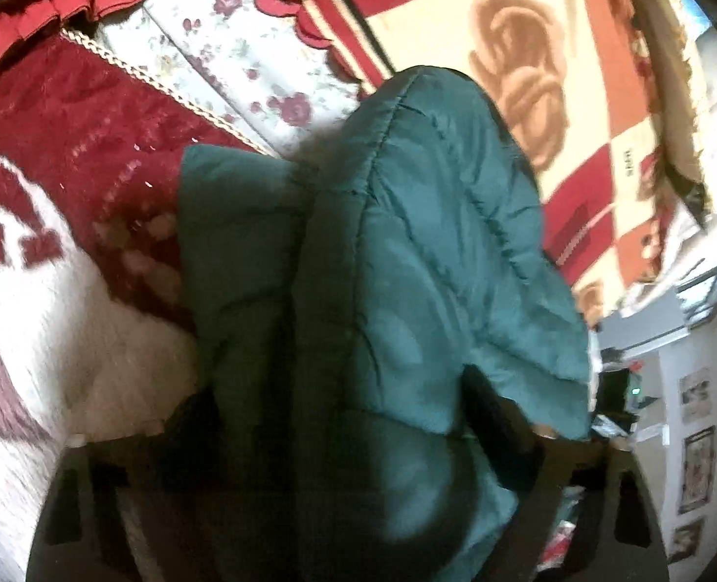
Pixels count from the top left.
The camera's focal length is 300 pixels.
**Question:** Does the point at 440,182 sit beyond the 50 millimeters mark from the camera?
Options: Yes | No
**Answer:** Yes

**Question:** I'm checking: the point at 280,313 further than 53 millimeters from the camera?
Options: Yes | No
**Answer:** Yes

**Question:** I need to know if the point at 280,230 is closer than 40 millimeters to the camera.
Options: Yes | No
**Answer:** No

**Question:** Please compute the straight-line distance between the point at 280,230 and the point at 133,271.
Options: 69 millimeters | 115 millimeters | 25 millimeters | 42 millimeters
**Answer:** 69 millimeters

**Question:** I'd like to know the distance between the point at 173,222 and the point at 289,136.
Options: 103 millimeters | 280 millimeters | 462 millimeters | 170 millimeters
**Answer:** 103 millimeters

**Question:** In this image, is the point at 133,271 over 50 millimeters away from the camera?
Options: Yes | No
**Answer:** Yes

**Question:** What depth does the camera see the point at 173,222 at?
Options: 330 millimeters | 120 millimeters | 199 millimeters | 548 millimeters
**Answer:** 120 millimeters

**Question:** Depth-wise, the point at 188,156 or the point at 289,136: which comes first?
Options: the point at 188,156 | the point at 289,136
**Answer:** the point at 188,156

